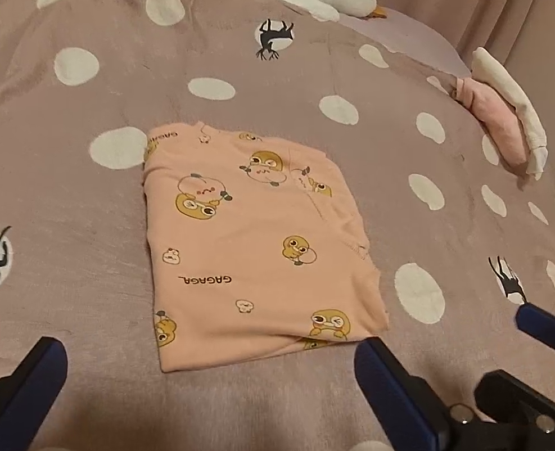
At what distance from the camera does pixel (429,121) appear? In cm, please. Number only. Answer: 58.5
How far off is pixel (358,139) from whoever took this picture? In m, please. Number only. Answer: 0.482
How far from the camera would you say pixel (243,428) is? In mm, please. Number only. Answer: 188
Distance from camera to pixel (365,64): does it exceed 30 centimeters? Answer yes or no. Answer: Yes
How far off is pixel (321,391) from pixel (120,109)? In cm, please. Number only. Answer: 36.4
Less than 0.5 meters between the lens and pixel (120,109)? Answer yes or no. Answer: Yes
